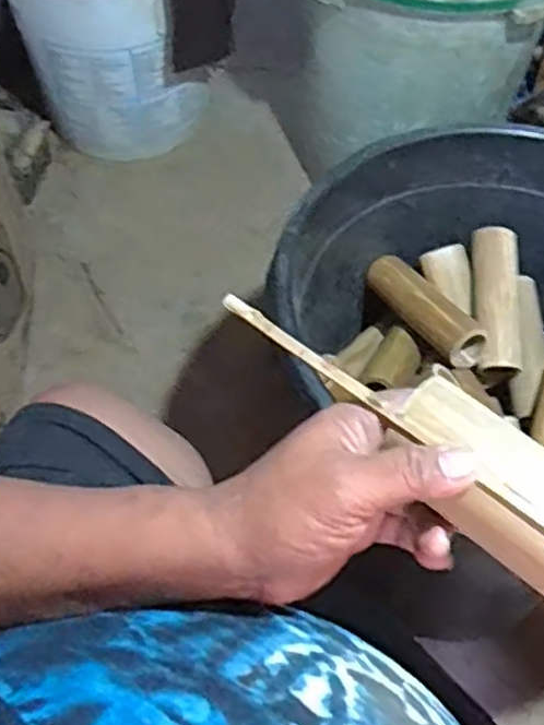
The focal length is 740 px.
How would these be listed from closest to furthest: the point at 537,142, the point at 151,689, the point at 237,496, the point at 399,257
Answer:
the point at 151,689, the point at 237,496, the point at 537,142, the point at 399,257

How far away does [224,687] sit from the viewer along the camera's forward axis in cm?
32.5

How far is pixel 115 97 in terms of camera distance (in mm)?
1436

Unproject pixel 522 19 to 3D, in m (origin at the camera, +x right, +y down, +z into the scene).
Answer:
(0.368, -0.503, 1.016)

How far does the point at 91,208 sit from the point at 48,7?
390mm

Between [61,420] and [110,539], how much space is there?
1.137 feet

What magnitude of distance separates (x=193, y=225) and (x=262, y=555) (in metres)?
1.217

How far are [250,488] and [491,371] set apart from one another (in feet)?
1.916

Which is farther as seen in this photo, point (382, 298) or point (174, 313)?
point (174, 313)

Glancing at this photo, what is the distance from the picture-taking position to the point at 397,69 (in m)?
1.151

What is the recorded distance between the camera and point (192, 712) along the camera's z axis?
312 millimetres

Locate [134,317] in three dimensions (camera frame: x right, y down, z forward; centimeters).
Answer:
(-25.2, -8.8, 138.7)

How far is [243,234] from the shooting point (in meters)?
1.463

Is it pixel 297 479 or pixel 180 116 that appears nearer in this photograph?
pixel 297 479

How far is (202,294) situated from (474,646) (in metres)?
0.749

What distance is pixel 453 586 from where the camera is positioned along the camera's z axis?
0.870m

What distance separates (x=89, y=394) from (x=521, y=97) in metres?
1.094

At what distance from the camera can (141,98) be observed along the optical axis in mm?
1438

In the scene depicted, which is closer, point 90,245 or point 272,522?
point 272,522

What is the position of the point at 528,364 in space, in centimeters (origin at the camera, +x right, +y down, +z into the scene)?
(31.0, 0.1, 89.1)

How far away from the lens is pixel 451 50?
1080mm

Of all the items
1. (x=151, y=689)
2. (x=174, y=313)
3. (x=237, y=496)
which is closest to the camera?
(x=151, y=689)

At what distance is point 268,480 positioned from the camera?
0.349m
